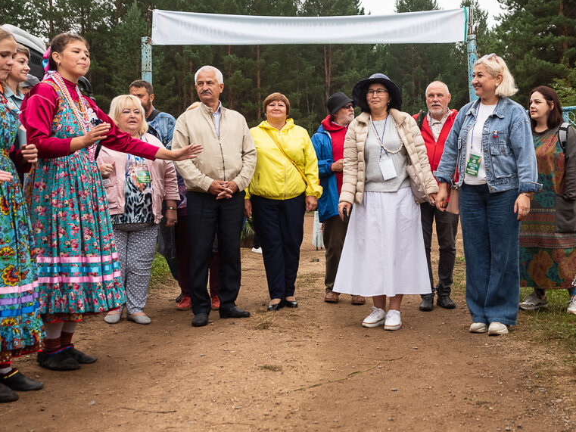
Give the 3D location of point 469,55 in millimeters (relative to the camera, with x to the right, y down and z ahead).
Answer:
(2730, -2418, 9367)

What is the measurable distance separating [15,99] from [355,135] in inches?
101

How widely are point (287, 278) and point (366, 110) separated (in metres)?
1.82

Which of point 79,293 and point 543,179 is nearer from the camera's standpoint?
point 79,293

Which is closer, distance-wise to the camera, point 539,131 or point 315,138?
point 539,131

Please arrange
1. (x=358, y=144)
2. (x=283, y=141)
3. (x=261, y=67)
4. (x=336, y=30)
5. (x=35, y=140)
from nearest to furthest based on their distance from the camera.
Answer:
(x=35, y=140), (x=358, y=144), (x=283, y=141), (x=336, y=30), (x=261, y=67)

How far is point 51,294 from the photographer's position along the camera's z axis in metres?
4.15

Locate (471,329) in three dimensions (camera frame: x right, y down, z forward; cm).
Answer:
(144, 89, 497)

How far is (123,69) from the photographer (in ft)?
81.9

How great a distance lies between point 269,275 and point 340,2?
1072 inches

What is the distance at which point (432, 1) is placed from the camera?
126ft

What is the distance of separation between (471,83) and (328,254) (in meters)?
2.42

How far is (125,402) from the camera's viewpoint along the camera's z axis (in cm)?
369

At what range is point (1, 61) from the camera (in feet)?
12.3

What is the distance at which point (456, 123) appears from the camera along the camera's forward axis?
518 cm

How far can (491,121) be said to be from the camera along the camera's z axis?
4.87 m

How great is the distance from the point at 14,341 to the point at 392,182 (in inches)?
116

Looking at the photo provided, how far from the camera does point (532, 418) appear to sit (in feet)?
10.0

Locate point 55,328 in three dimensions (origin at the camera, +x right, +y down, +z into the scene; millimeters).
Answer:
(-1469, 722, 4528)

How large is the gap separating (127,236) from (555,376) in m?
3.77

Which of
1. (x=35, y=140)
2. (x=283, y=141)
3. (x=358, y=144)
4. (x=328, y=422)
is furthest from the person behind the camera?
(x=283, y=141)

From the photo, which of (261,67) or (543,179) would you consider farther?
(261,67)

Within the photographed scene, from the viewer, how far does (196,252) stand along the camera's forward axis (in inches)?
229
